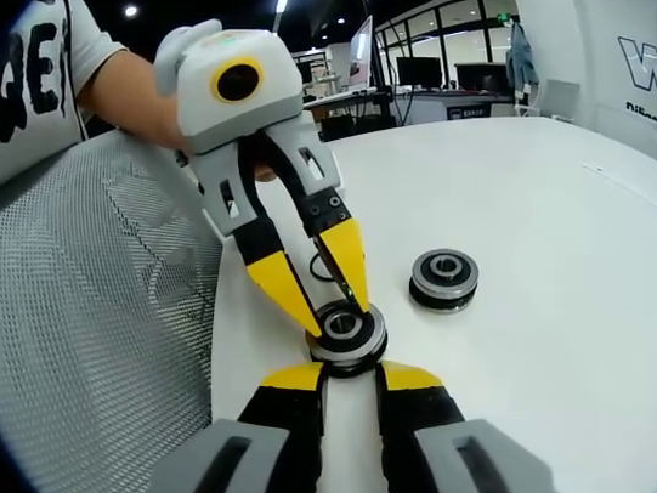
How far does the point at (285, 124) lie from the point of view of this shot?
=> approx. 15.1cm
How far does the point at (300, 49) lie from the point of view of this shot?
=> approx. 393.1cm
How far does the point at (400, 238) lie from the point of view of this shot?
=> approx. 21.4cm
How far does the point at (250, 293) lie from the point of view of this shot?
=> approx. 19.5cm
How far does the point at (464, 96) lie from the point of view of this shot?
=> approx. 163.3cm
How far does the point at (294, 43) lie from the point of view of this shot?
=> approx. 367.4cm
